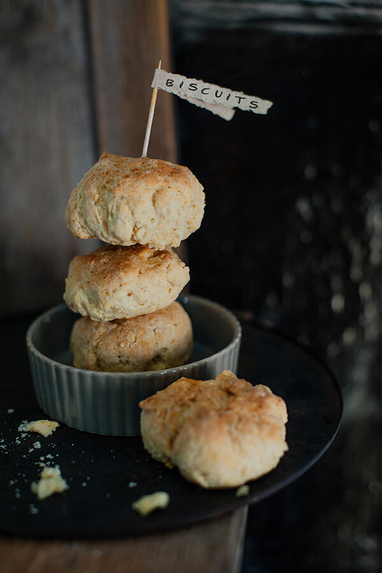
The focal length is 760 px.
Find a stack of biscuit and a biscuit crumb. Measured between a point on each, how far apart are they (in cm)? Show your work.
Stack of biscuit: at (132, 263), depth: about 36.8 cm
Biscuit crumb: at (39, 426), depth: about 37.0 cm
Gap in the image plane: about 9.1 cm
Depth gap = 37.0 - 36.8 = 0.2 cm
Total distance = sqrt(gap in the image plane^2 + depth gap^2) = sqrt(9.1^2 + 0.2^2) = 9.1 cm
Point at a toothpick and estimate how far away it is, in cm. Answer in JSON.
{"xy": [150, 118], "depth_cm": 37.5}
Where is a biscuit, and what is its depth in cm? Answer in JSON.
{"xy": [216, 430], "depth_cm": 31.8}
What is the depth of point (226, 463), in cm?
31.5
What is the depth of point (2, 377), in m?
0.427
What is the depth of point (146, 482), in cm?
33.1
